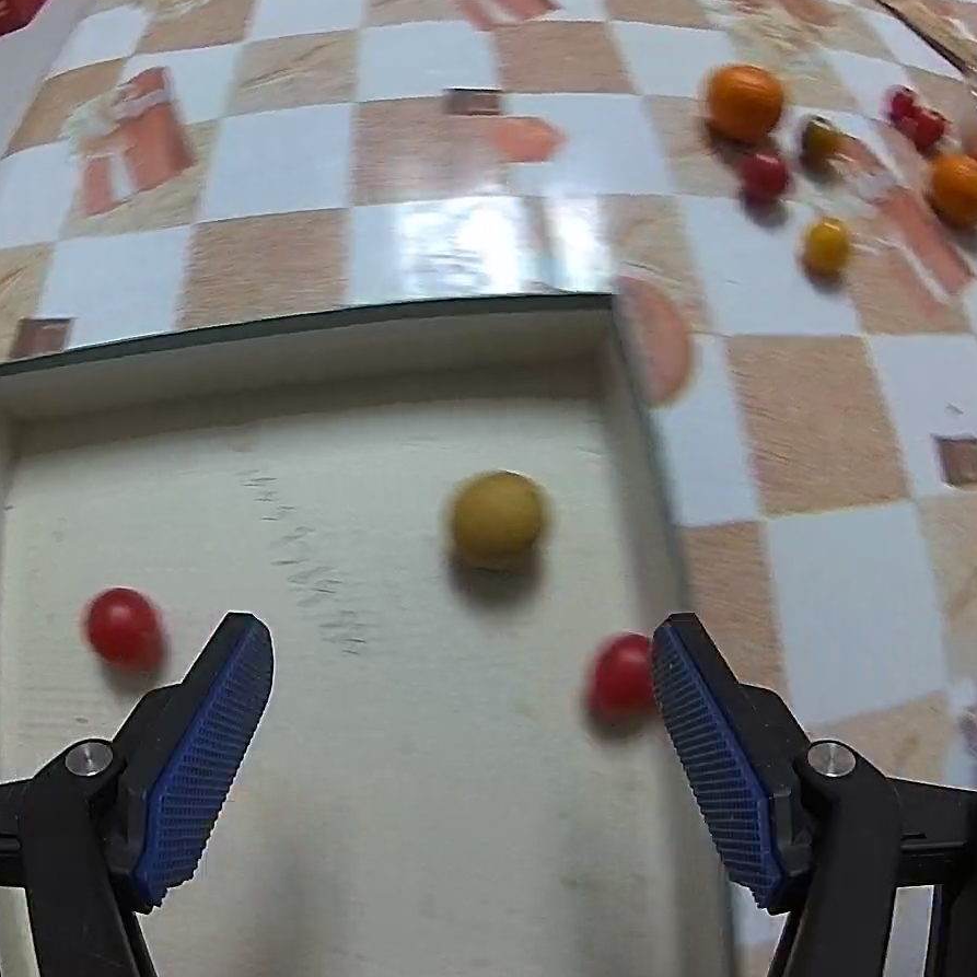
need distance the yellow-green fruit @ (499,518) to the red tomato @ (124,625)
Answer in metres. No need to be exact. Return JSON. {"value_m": 0.10}
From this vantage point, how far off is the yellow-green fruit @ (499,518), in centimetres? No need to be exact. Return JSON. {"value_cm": 17}
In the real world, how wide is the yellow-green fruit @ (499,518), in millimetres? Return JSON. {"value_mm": 26}
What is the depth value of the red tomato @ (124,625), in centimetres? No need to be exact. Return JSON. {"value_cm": 16}
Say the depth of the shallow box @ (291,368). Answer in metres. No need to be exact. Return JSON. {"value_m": 0.20}
